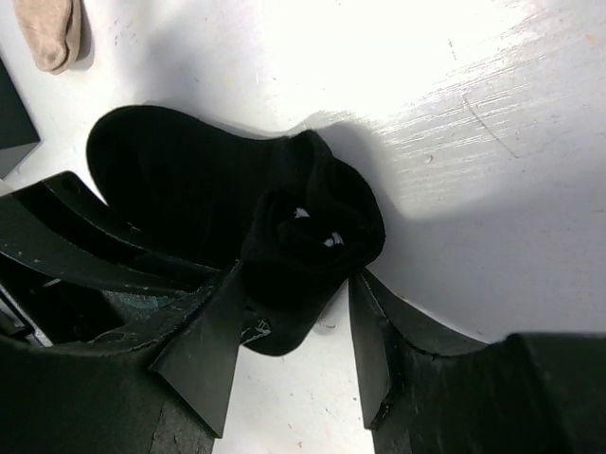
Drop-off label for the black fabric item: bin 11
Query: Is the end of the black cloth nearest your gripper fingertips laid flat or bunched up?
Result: Bunched up
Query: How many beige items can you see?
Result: There is one beige item.
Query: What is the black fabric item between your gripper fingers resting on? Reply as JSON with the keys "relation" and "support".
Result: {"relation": "on", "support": "white surface"}
Query: what is distance between pixel (397, 381) and the black sock at (181, 181)
Measure in inches. Answer in JSON.
Result: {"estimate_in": 6.1}
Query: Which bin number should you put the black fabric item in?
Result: It should go in bin 11.
Query: How much farther from the camera is the black sock at (181, 181) than pixel (276, 49), in inches? Answer in JSON.
Result: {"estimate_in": 2.1}
